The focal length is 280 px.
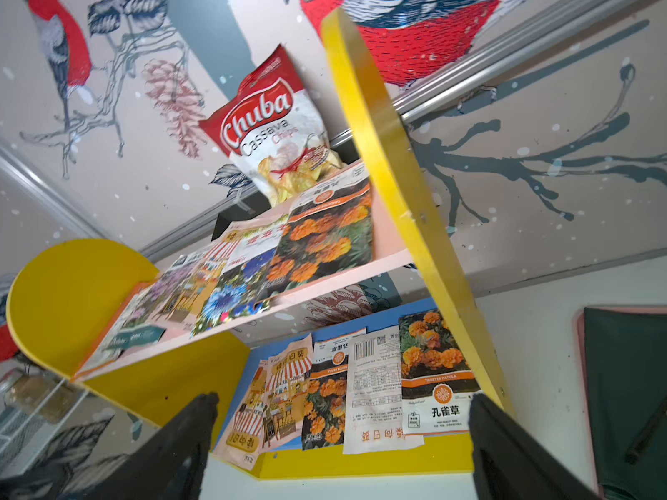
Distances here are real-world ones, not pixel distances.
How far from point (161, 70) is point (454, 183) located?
565 millimetres

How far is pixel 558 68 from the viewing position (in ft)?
1.302

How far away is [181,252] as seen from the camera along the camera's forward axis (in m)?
0.770

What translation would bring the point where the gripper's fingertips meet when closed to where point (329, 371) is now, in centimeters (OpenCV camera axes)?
(-0.8, 14.7, 39.6)

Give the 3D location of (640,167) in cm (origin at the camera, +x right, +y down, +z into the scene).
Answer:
(50.4, -12.6, 45.0)

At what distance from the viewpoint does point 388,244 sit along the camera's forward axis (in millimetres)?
207

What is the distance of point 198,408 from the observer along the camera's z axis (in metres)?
0.091

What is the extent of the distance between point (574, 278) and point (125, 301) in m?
0.805

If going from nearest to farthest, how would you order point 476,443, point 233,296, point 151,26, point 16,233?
point 476,443 → point 233,296 → point 151,26 → point 16,233

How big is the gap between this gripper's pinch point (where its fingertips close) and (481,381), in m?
0.236

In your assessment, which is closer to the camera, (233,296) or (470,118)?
(233,296)

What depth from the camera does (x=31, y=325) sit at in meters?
0.374

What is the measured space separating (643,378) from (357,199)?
1.520 feet

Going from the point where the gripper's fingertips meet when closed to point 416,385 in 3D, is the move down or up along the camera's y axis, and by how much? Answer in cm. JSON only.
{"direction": "down", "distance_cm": 12.6}

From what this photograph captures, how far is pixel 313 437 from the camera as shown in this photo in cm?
42.4

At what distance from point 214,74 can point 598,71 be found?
1.942ft

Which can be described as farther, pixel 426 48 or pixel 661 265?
pixel 661 265

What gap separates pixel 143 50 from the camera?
0.480 meters

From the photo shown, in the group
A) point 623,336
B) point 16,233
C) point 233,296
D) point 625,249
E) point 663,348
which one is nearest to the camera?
point 233,296

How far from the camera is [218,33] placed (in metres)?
0.446

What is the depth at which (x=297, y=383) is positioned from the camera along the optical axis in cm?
51.3

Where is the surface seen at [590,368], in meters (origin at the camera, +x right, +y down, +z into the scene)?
(0.384, 0.165, 0.413)

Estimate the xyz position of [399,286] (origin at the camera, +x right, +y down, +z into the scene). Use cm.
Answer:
(16.7, 8.4, 70.7)

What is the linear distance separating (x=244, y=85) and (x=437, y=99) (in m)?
0.299

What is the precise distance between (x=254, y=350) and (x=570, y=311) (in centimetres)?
64.0

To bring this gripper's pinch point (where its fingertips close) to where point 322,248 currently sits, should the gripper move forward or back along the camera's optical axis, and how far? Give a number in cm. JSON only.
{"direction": "forward", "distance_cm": 15.5}

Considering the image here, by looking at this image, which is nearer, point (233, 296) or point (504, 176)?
point (233, 296)
